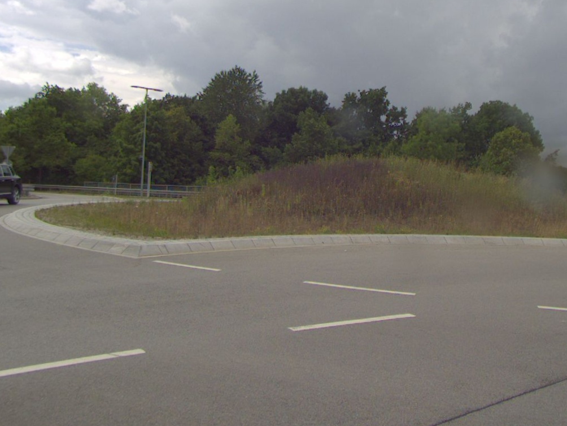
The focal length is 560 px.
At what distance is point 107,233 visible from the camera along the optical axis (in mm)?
11807

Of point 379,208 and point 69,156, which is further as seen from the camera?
point 69,156

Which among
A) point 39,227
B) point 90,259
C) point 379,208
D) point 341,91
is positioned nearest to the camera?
point 90,259

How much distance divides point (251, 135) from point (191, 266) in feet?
202

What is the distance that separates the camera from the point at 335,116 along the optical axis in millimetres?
73159

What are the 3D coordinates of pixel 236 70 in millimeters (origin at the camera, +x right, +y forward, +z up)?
(-5904, 68733, 17159)

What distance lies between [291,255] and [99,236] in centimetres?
385

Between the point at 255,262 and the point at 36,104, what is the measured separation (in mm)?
58104

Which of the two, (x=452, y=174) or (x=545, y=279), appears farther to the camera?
(x=452, y=174)

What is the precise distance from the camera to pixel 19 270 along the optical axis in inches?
316

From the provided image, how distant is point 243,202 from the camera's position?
19262mm

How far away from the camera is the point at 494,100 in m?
71.9

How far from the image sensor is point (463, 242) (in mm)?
13258

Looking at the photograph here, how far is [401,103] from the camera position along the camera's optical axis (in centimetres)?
6999

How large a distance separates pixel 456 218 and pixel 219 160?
47406 mm

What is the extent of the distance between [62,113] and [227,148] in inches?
983

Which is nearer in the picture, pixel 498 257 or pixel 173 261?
pixel 173 261

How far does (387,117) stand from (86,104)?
131ft

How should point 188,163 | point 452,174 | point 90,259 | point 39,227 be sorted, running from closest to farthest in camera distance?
point 90,259, point 39,227, point 452,174, point 188,163

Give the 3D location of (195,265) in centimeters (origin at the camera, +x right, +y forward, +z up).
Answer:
(-141, 901, -79)

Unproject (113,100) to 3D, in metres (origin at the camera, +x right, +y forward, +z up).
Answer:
(-23.35, 75.71, 14.75)

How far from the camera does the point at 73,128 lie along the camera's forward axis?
71191 mm

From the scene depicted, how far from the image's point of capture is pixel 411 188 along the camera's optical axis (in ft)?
68.6
